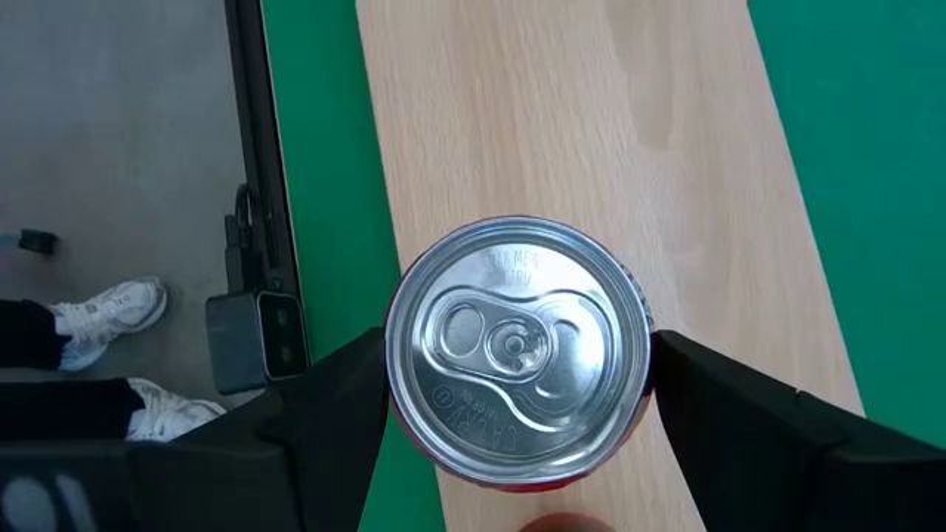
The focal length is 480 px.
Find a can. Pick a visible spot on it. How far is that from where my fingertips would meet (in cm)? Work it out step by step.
Where the fingertips would meet: pixel (521, 350), depth ≈ 10.9 cm
Can: pixel (521, 324), depth ≈ 10.0 cm
Ahead = object depth − fingertip depth = 10.0 − 10.9 = -0.9 cm
Right of the fingertips ≈ -0.1 cm
Down from the fingertips ≈ -0.7 cm
Distance = √(ahead² + right² + down²) = √((-0.9)² + (-0.1)² + (-0.7)²) = 1.1 cm
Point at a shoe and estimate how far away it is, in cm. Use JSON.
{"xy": [123, 311], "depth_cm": 94.5}
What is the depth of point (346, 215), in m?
0.27
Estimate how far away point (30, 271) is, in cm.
105.1
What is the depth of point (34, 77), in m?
1.11
